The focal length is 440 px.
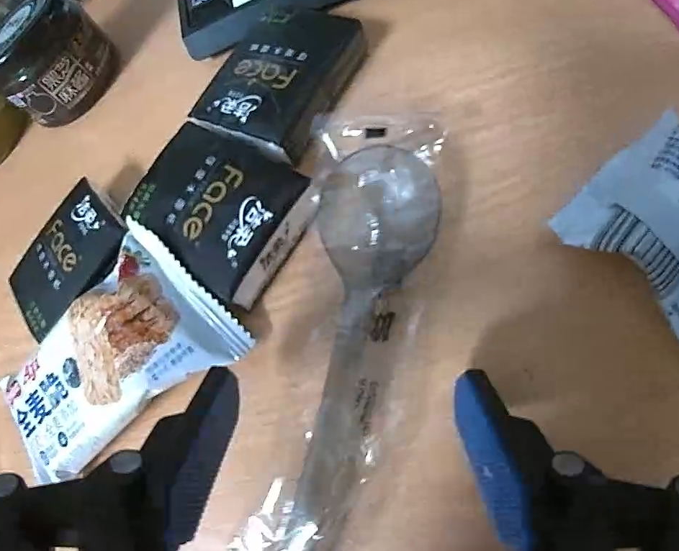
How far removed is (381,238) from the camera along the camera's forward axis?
13.2 cm

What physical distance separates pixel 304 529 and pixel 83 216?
5.50 inches

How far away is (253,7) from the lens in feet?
0.557

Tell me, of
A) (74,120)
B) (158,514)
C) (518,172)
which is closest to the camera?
(158,514)

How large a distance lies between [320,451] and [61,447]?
95 millimetres

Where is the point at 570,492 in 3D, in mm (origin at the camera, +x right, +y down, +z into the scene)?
(41, 39, 65)

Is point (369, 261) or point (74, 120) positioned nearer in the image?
point (369, 261)

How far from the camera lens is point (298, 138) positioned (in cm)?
15.0

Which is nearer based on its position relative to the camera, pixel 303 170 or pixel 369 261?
pixel 369 261

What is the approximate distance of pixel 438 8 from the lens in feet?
0.543

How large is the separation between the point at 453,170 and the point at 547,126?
0.131 ft

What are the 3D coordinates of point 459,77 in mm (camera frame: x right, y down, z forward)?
(46, -76, 154)

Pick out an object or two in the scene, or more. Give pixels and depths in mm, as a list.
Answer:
- plastic-wrapped spoon [356, 275]: 137 mm
- jar [50, 59]: 166 mm
- snack bar packet [111, 368]: 127 mm

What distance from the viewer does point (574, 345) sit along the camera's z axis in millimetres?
120

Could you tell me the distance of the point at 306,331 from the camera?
0.141m

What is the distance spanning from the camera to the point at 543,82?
14.5 centimetres

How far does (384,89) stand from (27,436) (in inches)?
7.66

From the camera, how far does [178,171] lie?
145mm
